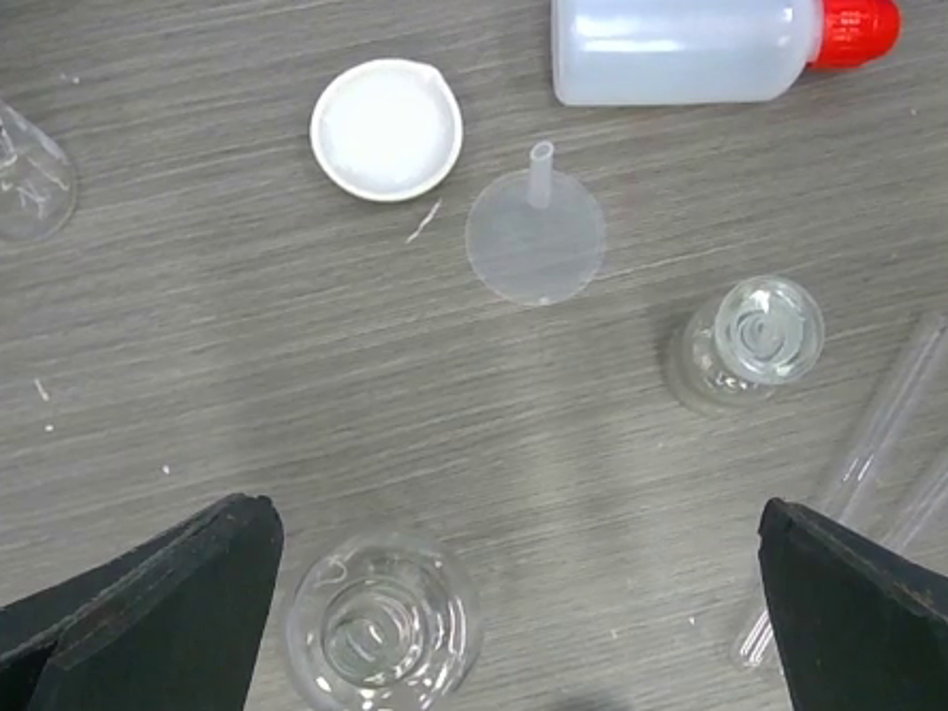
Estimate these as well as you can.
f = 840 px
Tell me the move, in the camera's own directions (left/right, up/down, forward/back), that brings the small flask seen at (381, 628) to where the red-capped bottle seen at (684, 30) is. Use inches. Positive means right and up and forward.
[4.6, 9.3, 1.5]
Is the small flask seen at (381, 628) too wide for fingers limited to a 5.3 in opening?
no
